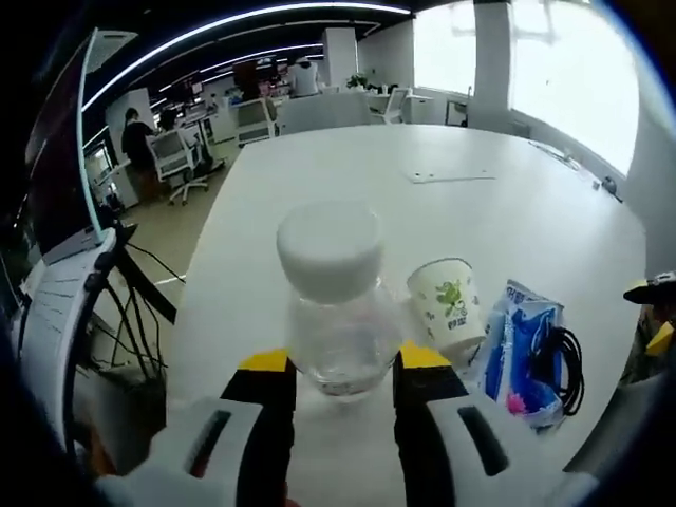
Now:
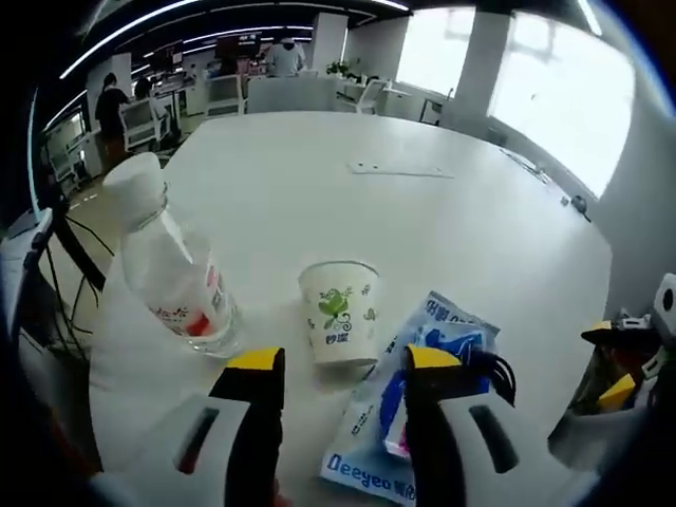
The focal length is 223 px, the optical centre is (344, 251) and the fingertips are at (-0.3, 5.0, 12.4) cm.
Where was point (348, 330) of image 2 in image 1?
[465, 314]
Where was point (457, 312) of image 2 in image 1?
[530, 294]
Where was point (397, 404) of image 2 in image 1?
[499, 378]
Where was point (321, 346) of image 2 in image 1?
[442, 332]
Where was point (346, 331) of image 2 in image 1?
[464, 315]
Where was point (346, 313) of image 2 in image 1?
[461, 300]
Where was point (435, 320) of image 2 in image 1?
[515, 303]
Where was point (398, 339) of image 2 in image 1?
[491, 322]
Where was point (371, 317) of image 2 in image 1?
[477, 302]
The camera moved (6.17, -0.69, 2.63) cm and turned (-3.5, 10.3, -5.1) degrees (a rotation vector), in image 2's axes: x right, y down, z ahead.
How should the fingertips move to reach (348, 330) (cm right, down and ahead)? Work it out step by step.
In image 1: (465, 314)
Lens distortion: too large to triangulate
Depth ~ 15.2 cm
Right of the camera ~ 0.3 cm
Down from the camera ~ 5.6 cm
From the fingertips = (right, down, depth) - fingertips = (0.3, 5.6, 15.2) - (-0.3, 5.0, 12.4) = (0.6, 0.6, 2.8) cm
Between the fingers? no
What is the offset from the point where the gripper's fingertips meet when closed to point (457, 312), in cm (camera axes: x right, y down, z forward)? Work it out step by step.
In image 1: (530, 294)
Lens distortion: too large to triangulate
Depth ~ 21.1 cm
Right of the camera ~ 12.1 cm
Down from the camera ~ 6.4 cm
From the fingertips = (right, down, depth) - fingertips = (12.1, 6.4, 21.1) - (-0.3, 5.0, 12.4) = (12.4, 1.4, 8.7) cm
Between the fingers? no
